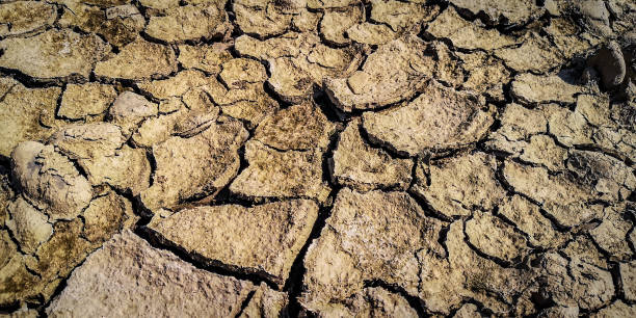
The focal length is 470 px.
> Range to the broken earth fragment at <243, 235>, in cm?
56.8
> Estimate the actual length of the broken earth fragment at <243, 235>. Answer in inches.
7.5
